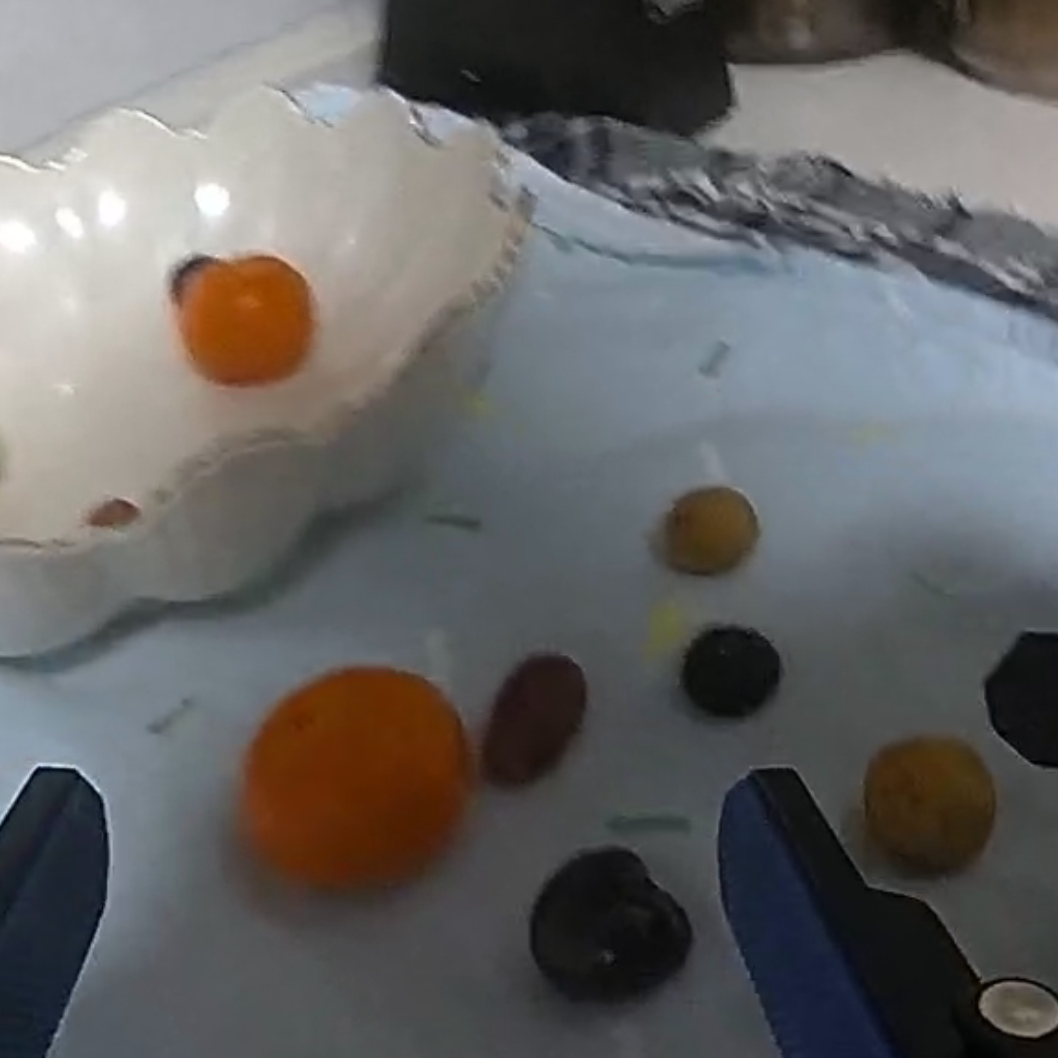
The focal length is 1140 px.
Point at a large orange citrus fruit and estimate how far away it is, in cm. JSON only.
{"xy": [357, 776], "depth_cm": 20.5}
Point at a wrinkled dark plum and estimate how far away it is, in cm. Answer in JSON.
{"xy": [606, 920], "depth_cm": 18.4}
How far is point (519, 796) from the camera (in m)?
0.229
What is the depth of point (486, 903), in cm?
21.0
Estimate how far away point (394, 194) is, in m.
0.384
